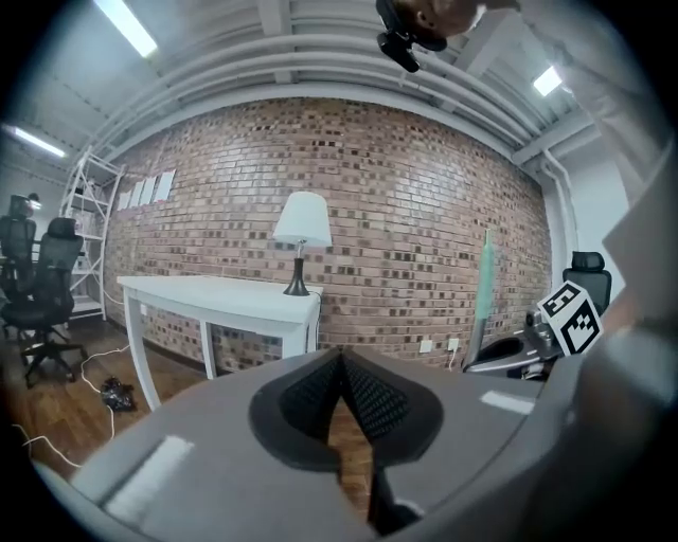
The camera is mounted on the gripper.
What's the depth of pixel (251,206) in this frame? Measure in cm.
About 93.2 cm.
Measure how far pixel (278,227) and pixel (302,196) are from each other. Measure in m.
About 0.132 m.
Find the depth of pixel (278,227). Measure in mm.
About 499 mm.
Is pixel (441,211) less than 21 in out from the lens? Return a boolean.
False
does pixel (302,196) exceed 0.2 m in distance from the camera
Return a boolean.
True
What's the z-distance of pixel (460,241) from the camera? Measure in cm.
About 101.4 cm.
